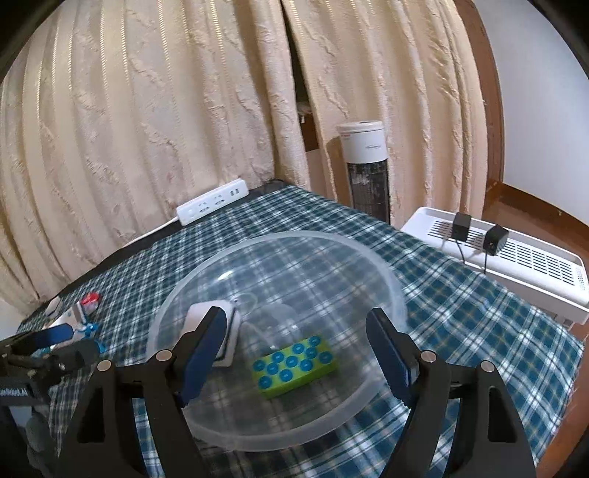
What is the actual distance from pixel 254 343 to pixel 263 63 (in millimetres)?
542

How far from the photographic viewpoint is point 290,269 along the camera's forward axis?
263 millimetres

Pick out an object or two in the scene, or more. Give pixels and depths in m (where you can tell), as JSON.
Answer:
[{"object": "tower fan", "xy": [364, 172], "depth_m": 0.544}, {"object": "white power strip", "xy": [212, 201], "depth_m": 0.518}, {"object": "clear plastic bowl", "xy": [390, 279]}, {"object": "white appliance", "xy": [515, 257]}, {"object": "white block", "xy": [195, 313], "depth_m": 0.194}]

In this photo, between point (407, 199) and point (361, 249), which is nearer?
point (361, 249)

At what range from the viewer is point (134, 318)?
24.9cm

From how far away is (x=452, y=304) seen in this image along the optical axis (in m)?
0.160

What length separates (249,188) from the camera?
1.889ft

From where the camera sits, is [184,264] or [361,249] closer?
[361,249]

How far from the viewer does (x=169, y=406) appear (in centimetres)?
4.6

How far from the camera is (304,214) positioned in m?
0.373

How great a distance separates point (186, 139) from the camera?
1.467ft

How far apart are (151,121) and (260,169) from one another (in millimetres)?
312

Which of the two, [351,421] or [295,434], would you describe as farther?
[351,421]

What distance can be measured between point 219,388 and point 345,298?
139mm

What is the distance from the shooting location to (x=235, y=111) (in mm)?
473

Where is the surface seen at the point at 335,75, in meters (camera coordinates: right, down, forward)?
(0.116, -0.485, 0.492)

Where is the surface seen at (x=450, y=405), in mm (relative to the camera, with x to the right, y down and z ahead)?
(103, 103, 96)

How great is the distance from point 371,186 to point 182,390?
610mm
